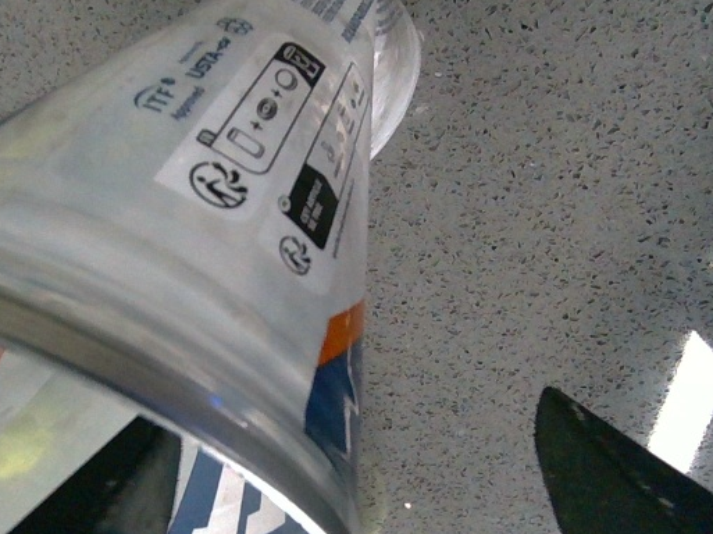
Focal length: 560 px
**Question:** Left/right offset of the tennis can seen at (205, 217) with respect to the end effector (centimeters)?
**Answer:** left: 2.2 centimetres

